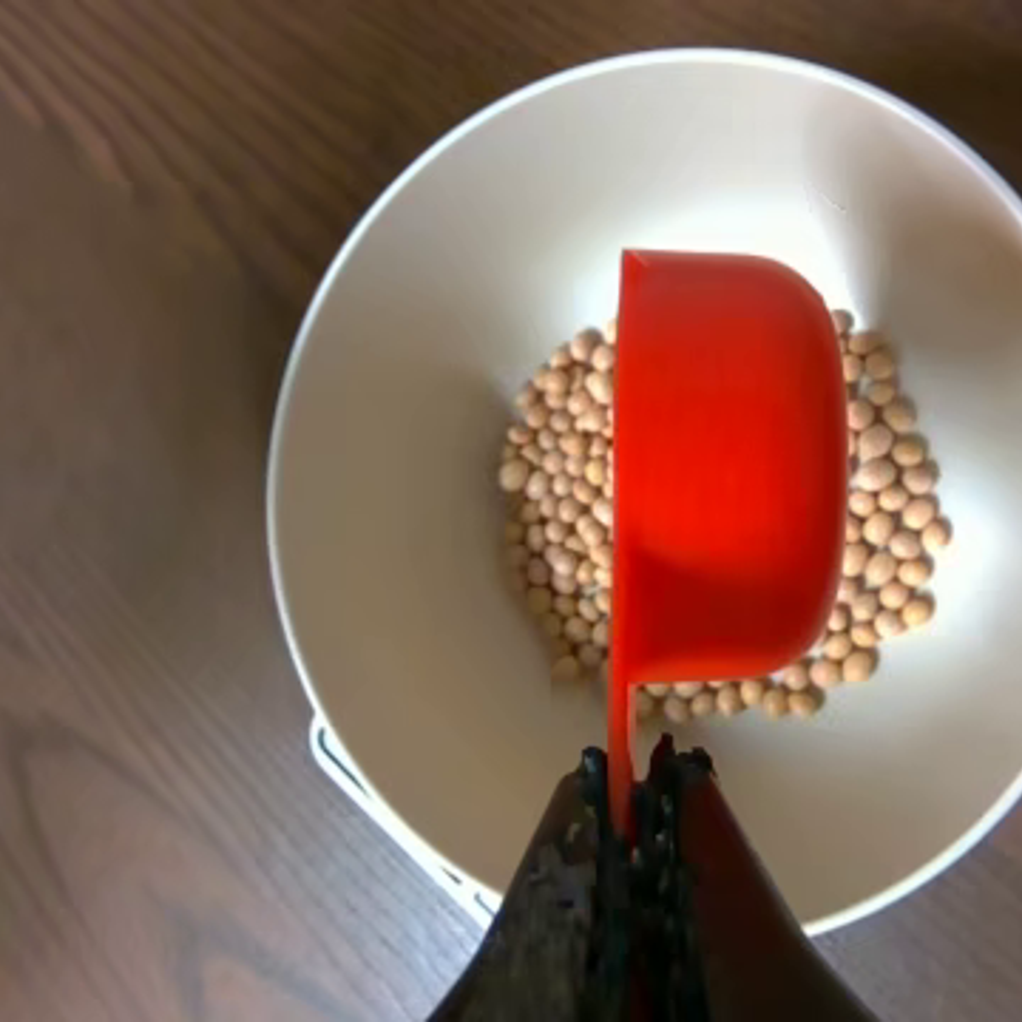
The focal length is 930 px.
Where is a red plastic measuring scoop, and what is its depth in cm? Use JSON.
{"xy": [728, 384], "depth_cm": 9.7}
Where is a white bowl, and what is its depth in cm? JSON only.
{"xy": [711, 151], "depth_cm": 18.8}
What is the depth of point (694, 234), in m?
0.21
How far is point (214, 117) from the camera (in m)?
0.35
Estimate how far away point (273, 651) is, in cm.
33.1
